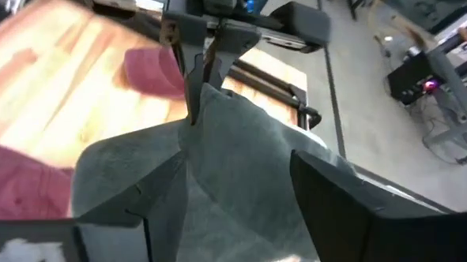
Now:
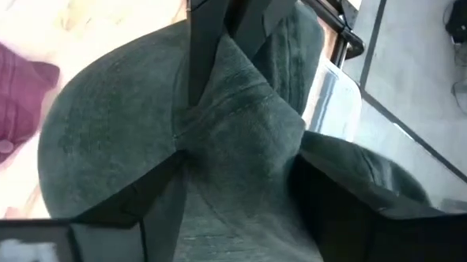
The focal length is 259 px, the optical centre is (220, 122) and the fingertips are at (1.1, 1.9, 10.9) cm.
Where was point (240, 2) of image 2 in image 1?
[209, 68]
